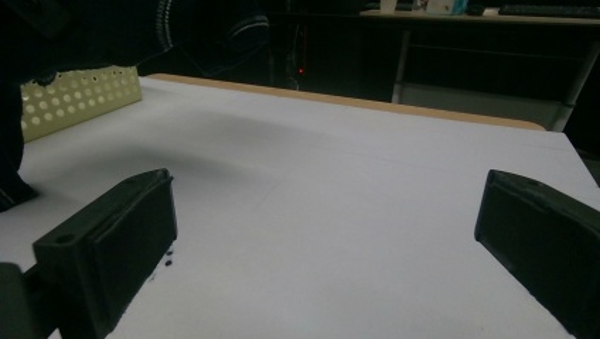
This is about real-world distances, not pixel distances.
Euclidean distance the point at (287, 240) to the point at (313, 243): 19 mm
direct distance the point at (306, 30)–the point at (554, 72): 1264 mm
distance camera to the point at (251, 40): 284 mm
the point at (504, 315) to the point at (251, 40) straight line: 284 mm
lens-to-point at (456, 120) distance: 432 mm
